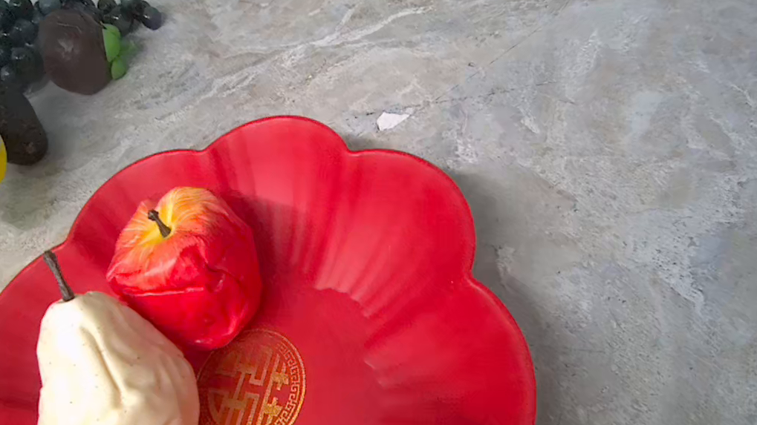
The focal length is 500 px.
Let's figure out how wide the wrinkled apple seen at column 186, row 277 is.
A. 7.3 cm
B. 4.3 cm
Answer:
A
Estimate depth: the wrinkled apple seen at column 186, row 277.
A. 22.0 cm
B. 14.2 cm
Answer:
A
